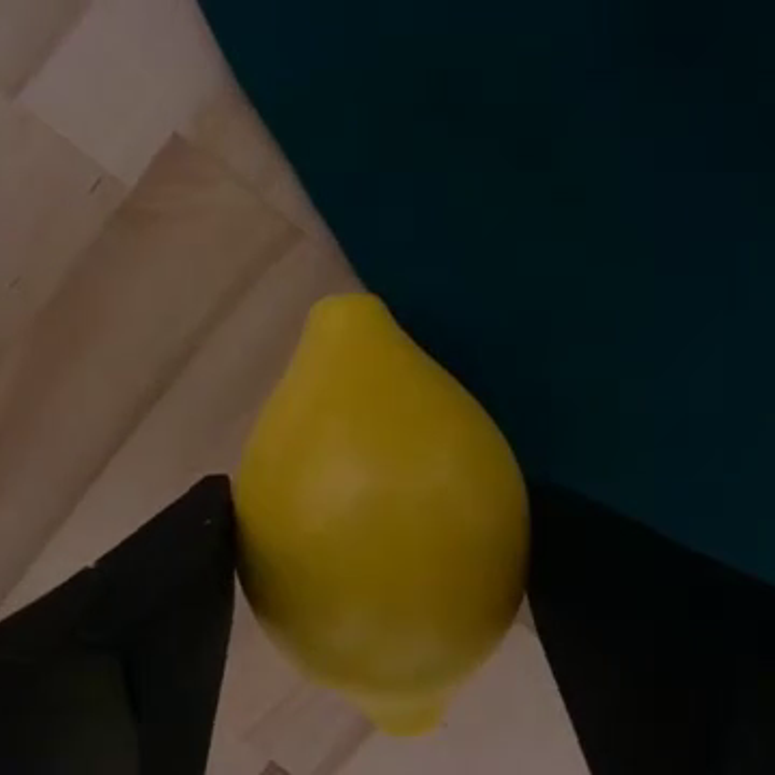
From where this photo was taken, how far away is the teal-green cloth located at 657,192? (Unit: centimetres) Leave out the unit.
11.1
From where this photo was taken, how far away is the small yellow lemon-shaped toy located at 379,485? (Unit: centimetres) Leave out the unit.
8.8
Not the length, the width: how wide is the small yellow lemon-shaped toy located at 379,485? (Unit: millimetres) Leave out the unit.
44
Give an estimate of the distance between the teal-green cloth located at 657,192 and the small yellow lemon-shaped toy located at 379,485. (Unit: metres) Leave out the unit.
0.068
